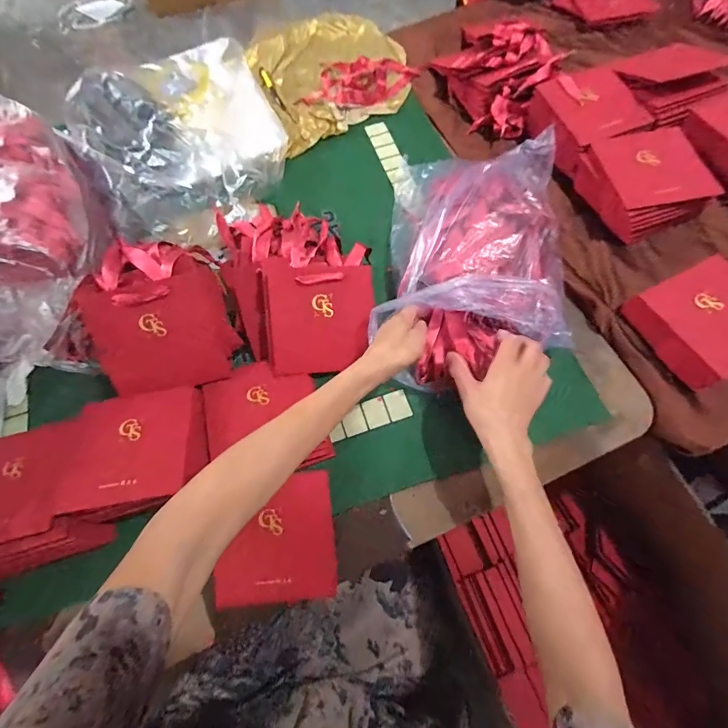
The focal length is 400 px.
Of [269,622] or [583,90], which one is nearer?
[269,622]

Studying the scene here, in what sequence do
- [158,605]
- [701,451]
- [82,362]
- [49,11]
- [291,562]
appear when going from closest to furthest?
[158,605] < [291,562] < [701,451] < [82,362] < [49,11]

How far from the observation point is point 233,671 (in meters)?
0.51

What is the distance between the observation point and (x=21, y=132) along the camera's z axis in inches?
20.32

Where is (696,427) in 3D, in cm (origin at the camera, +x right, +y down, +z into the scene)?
(42.5, 8.1, 51.1)

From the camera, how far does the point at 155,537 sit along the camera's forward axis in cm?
29.1

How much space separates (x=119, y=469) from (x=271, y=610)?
0.27m

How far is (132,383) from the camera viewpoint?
0.50 meters

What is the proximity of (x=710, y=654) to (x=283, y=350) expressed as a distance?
2.451 ft

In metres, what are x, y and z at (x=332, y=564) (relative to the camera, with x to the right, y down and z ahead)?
(-0.037, 0.230, 0.461)

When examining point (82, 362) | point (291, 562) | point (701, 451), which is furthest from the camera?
point (82, 362)

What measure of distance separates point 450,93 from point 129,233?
614 millimetres

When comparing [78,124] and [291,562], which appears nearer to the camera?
[291,562]

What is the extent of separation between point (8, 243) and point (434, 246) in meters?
0.51

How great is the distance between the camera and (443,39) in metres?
0.84

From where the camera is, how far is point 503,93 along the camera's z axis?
0.68 meters

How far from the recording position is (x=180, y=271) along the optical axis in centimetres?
49.5

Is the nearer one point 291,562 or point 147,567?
point 147,567

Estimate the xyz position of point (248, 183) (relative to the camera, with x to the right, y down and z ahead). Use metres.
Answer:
(-0.183, -0.289, 0.640)

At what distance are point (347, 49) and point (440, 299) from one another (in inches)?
28.55

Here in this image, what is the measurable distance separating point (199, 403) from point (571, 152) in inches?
26.46

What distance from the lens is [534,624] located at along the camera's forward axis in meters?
0.37

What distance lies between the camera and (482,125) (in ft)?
2.31
